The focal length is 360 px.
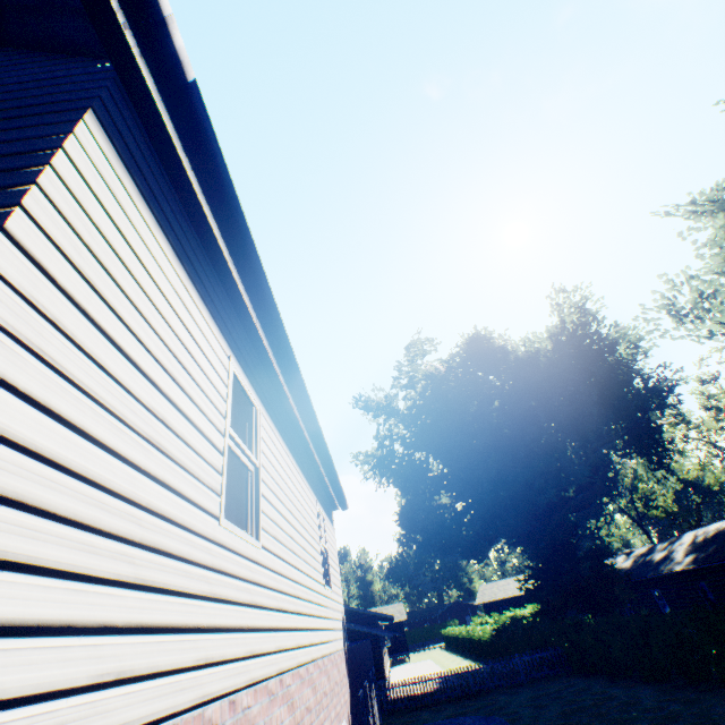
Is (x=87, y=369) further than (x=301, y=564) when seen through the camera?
No

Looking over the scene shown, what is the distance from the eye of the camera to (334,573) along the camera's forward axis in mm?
8461

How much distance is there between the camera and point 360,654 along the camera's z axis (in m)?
11.1

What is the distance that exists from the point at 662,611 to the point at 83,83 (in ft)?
132

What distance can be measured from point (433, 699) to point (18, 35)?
28483 mm

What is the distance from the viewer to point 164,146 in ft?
8.77

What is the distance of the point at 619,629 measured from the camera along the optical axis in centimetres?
1716

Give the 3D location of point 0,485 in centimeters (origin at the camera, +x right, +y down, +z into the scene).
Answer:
(-112, 38, 112)

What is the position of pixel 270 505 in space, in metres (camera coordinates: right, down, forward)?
(-1.04, 1.61, 4.07)

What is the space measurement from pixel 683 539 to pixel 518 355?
61.9 feet

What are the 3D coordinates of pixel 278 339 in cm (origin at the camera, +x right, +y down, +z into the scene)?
(-105, -29, 450)

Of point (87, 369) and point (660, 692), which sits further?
point (660, 692)

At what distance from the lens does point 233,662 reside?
2.49 meters

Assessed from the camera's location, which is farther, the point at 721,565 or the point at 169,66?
the point at 721,565

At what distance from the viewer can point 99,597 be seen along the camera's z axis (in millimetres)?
1426

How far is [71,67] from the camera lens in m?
2.48

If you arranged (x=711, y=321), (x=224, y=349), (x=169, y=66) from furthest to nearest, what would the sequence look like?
(x=711, y=321) → (x=224, y=349) → (x=169, y=66)

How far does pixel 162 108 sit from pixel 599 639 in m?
26.2

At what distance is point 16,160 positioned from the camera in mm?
1635

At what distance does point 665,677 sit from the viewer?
15406 mm

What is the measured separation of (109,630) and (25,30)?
13.4 ft

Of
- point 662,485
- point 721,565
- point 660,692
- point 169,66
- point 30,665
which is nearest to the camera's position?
point 30,665

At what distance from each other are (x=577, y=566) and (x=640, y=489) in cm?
3011
